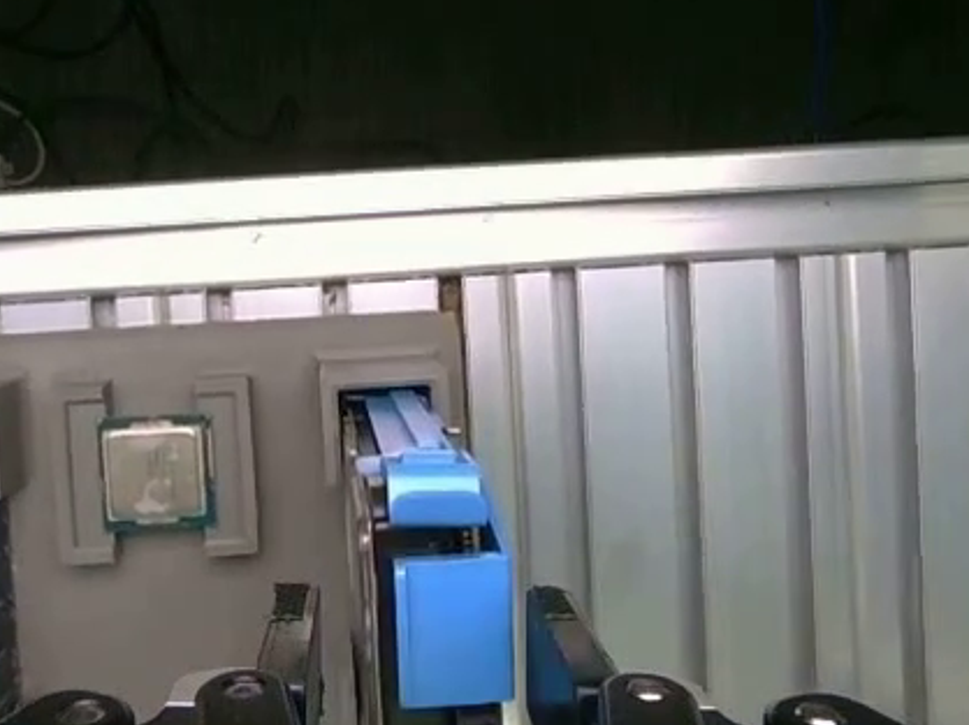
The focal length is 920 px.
The processor chip @ x=154, y=457 width?
=> Around 3.4 centimeters, I'd say.
What's the depth to the processor chip @ x=154, y=457?
=> I'd say 29.6 centimeters.
